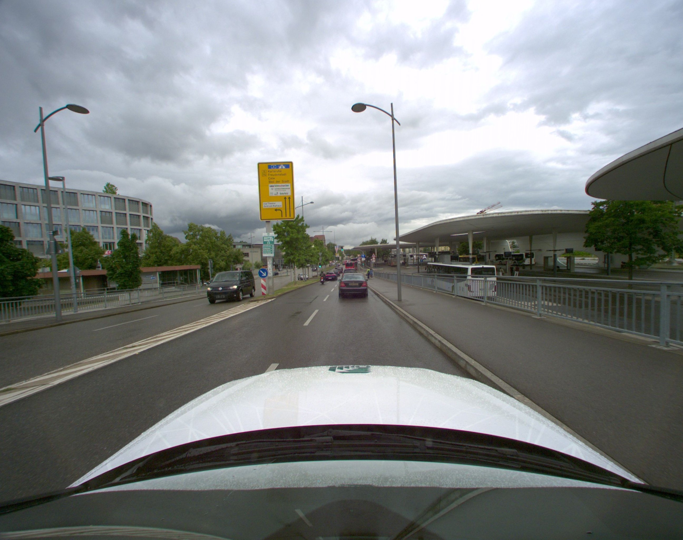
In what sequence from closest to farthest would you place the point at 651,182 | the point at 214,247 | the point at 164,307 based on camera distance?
the point at 651,182, the point at 164,307, the point at 214,247

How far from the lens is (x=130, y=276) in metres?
17.6

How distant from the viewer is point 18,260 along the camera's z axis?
1145 centimetres

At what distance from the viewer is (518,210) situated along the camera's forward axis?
76.1ft

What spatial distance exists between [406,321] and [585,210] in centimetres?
2704

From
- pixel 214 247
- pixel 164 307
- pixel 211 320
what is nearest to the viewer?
pixel 211 320

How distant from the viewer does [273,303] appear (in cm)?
1239

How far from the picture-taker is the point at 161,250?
45.6m

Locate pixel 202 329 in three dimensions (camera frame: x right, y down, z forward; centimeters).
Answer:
(-394, 165, 699)

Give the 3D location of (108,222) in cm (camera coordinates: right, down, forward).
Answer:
(-5747, -1099, 6190)

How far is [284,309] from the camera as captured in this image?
33.9ft

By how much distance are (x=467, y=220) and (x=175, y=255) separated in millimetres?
44666

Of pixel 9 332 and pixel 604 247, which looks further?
pixel 604 247

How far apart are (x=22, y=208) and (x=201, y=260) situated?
1716 inches

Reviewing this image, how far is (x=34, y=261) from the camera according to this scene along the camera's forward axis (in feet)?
38.2

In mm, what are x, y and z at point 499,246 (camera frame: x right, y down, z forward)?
(46300, -6485, 76915)

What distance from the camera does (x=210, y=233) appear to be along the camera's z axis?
46.0 meters

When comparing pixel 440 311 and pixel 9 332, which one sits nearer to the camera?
pixel 440 311

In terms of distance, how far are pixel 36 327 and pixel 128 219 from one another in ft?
238

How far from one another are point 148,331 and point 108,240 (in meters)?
75.0

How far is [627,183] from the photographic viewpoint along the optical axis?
465 inches

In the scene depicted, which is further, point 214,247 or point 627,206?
point 214,247

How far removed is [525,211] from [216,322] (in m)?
25.7
